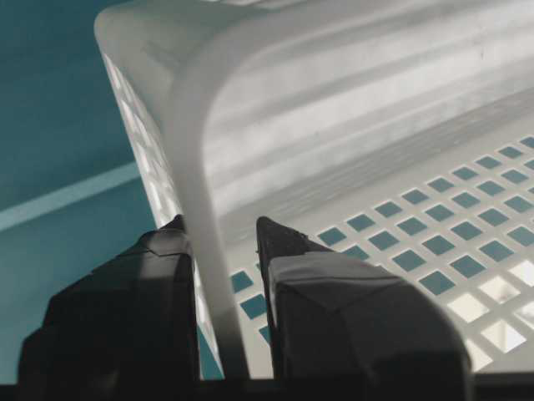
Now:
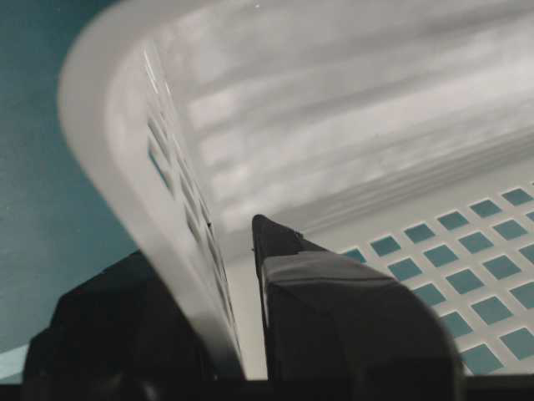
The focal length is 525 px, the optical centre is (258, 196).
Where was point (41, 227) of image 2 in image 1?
out of view
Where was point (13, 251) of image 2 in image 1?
out of view
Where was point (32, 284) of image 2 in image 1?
out of view
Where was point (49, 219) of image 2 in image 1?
out of view
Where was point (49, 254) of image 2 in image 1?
out of view
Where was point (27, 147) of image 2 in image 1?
out of view
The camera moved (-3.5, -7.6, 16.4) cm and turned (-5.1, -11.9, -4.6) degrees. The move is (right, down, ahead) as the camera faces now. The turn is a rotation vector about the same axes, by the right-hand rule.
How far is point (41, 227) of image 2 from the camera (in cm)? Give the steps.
Same point in image 1: out of view, so can't triangulate
Depth ≈ 21.5 cm
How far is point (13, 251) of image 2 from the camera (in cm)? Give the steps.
Same point in image 1: out of view, so can't triangulate
Depth ≈ 21.7 cm
